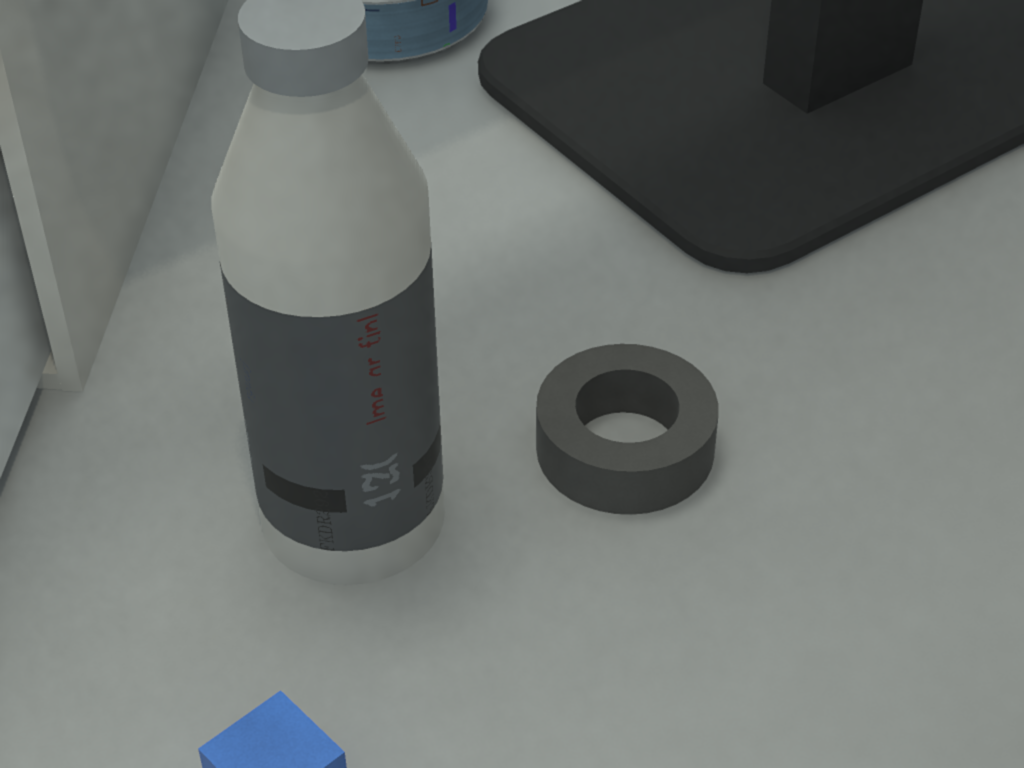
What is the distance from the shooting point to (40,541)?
54.1cm

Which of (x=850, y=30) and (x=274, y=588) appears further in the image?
(x=850, y=30)

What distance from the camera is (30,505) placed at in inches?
21.71

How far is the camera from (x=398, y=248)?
45.2 cm

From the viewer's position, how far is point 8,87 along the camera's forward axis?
1.657 ft

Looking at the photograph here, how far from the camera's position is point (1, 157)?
536 mm

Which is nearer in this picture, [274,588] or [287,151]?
[287,151]

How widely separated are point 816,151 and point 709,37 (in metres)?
0.083

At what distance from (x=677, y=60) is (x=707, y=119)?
40 mm

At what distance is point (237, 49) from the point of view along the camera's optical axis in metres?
0.731

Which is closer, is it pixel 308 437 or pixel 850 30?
pixel 308 437

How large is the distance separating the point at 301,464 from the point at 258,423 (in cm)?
1.6

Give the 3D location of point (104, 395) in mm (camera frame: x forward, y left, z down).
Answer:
(586, 132, 4)

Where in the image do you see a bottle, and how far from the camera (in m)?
[330, 301], 0.452 m

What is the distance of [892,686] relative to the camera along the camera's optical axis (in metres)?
0.500

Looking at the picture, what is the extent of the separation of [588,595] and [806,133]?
0.752 ft

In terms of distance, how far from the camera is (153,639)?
0.514m

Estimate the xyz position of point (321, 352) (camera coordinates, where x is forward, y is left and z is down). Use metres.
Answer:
(0.463, 0.049, -0.008)
